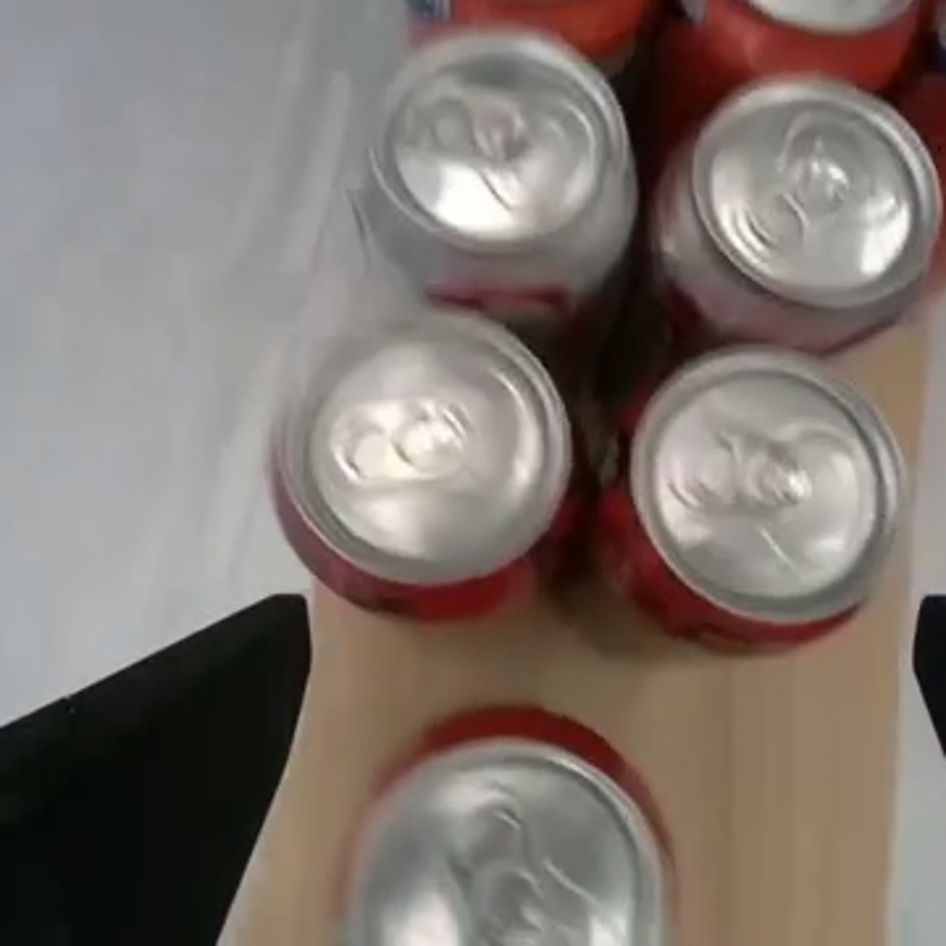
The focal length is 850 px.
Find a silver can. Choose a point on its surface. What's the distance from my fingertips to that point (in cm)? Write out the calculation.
Where the fingertips would meet: at (606, 630), depth ~ 11.0 cm
Silver can: at (500, 185), depth ~ 17.6 cm
Ahead = object depth - fingertip depth = 17.6 - 11.0 = 6.6 cm
Right of the fingertips ~ -1.6 cm
Down from the fingertips ~ -8.0 cm
Total distance = sqrt(ahead**2 + right**2 + down**2) = sqrt(6.6**2 + (-1.6)**2 + (-8.0)**2) = 10.5 cm
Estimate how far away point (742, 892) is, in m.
0.260
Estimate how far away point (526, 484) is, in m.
0.163
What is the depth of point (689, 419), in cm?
16.6
